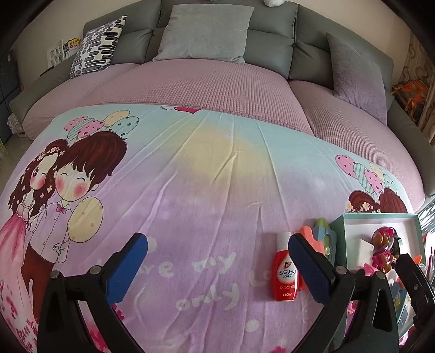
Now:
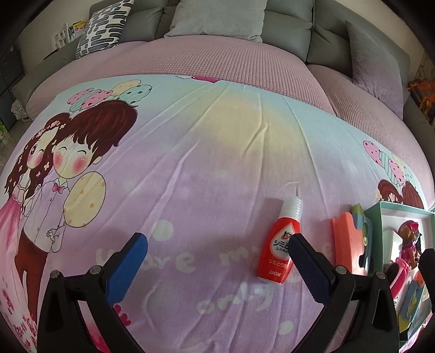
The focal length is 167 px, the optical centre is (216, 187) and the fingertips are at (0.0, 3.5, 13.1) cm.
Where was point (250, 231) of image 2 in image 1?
[217, 244]
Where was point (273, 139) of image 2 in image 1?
[240, 166]
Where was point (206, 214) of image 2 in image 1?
[181, 231]
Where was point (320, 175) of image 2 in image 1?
[283, 194]
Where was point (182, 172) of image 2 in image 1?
[163, 198]
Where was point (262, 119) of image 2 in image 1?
[233, 147]
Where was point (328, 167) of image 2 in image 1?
[293, 187]
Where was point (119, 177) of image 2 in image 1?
[113, 202]
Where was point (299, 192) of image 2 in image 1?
[261, 210]
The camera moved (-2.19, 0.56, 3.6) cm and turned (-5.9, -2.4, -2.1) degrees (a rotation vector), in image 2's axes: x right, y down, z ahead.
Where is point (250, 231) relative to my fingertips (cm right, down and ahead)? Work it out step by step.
Same point in image 1: (217, 244)
Lens distortion: small
With the camera's turn undone = (217, 244) rotated by (5.9, 2.4, 2.1) degrees = (222, 226)
Parallax in x = 222 - 250 = -28 px
Pixels from centre = 222 - 216 = 6 px
Depth = (focal length * move right - pixels from centre * move ahead) / parallax = (167 * (-2.19) - 6 * 3.6) / (-28) = (-365.73 - 21.6) / (-28) = -387.33 / (-28) = 13.8 cm
Right of the camera ~ 2.9 cm
Down from the camera ~ 3.9 cm
From the fingertips = (right, down, depth) - fingertips = (2.9, 3.9, 13.8) - (0.0, 3.5, 13.1) = (2.9, 0.4, 0.7) cm
Between the fingers? maybe
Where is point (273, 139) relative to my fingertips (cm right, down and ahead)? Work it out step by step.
Same point in image 1: (240, 166)
Lens distortion: too large to triangulate
Depth ~ 17.9 cm
Right of the camera ~ 6.5 cm
Down from the camera ~ -5.4 cm
From the fingertips = (right, down, depth) - fingertips = (6.5, -5.4, 17.9) - (0.0, 3.5, 13.1) = (6.5, -8.9, 4.8) cm
Between the fingers? no
